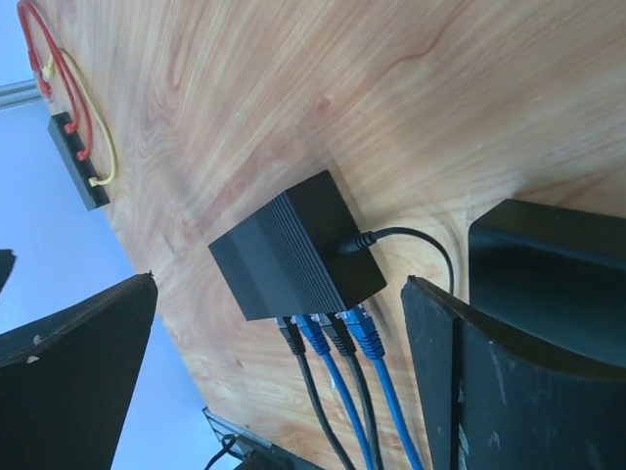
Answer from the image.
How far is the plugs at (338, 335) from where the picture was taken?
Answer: 9.5 inches.
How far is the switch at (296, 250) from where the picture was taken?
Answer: 8.4 inches.
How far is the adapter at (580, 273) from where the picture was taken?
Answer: 4.3 inches.
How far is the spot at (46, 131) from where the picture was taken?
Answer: 31.3 inches.
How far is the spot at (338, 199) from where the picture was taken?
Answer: 8.2 inches.
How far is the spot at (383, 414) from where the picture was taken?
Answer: 10.7 inches.
